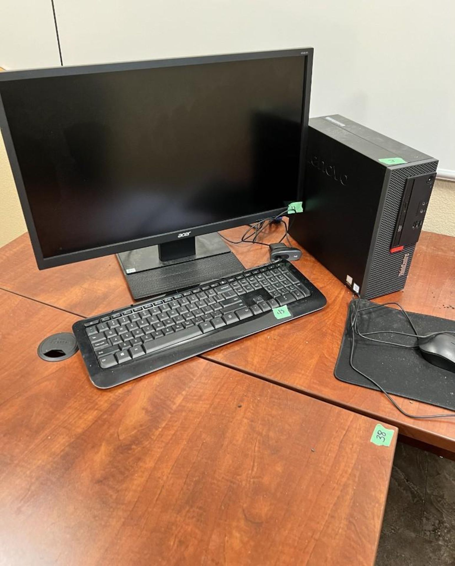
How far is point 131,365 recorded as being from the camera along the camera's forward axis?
801mm

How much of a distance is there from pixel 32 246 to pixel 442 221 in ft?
3.71

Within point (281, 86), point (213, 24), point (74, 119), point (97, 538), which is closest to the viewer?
point (97, 538)

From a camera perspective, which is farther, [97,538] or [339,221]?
[339,221]

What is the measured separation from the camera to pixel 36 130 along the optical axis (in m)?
0.77

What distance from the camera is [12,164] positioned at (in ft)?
2.53

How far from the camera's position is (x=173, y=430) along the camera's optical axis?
2.35ft

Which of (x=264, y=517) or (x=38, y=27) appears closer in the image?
(x=264, y=517)

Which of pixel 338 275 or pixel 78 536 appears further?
pixel 338 275

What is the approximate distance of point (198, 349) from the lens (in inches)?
33.0

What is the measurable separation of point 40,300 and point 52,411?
31 centimetres

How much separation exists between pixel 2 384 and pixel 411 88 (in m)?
1.18

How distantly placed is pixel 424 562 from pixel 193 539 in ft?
3.38

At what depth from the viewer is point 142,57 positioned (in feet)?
4.59

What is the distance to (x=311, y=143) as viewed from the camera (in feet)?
3.44

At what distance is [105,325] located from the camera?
858 millimetres

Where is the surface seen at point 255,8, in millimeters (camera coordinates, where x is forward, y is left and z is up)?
(1224, -77, 750)

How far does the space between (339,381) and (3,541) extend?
0.56 metres

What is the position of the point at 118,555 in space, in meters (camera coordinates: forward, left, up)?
(0.56, 0.14, -0.34)

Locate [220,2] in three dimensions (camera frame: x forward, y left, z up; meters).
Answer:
(1.24, 0.02, 0.78)

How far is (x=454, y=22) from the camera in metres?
1.06

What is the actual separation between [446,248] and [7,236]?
1.74 metres

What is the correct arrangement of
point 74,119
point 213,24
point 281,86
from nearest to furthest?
1. point 74,119
2. point 281,86
3. point 213,24
